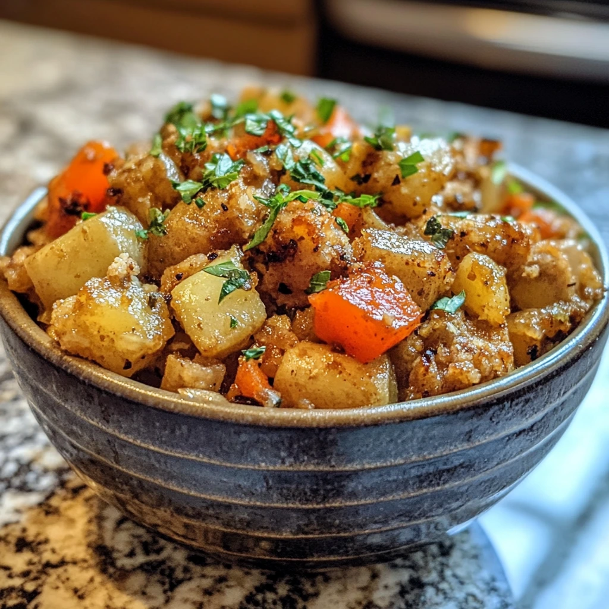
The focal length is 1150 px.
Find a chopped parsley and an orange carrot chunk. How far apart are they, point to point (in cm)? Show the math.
Chopped parsley: at (276, 209), depth: about 31.1 cm
Orange carrot chunk: at (364, 312), depth: about 28.6 cm
Gap across the image: about 3.6 cm
Depth gap = 31.1 - 28.6 = 2.5 cm
Distance = sqrt(gap across the image^2 + depth gap^2) = sqrt(3.6^2 + 2.5^2) = 4.4 cm
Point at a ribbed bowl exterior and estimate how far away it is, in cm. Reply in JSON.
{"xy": [298, 465], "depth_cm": 27.2}
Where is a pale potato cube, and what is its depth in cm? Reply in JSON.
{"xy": [112, 325], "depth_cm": 28.9}
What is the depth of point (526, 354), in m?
0.31
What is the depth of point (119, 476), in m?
0.29
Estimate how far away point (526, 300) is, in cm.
32.7
